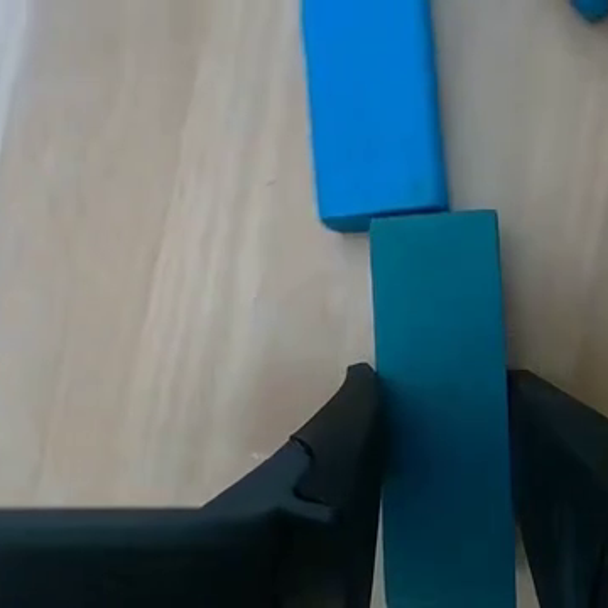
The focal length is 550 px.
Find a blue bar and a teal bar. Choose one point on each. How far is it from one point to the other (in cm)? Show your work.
Blue bar: pixel (372, 105), depth ≈ 10.1 cm
Teal bar: pixel (439, 372), depth ≈ 9.6 cm
Difference in the image plane ≈ 5.0 cm
Depth difference = 10.1 - 9.6 = 0.5 cm
Straight-line distance = √(difference in the image plane² + depth difference²) = √(5.0² + 0.5²) = 5.0 cm
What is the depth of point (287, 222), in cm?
11.6
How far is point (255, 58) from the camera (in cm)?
11.8
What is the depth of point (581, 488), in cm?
6.6
